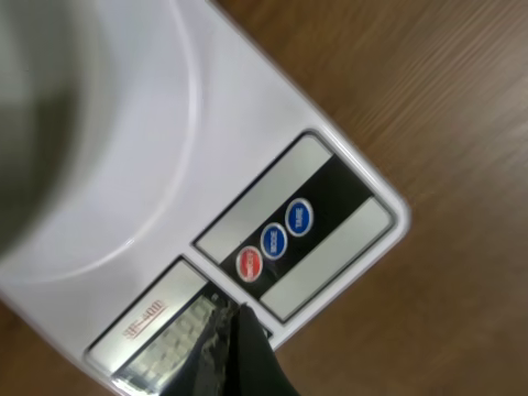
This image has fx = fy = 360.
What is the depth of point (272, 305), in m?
0.156
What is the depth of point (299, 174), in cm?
14.2
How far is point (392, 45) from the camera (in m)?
0.151
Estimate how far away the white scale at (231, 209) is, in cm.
15.6
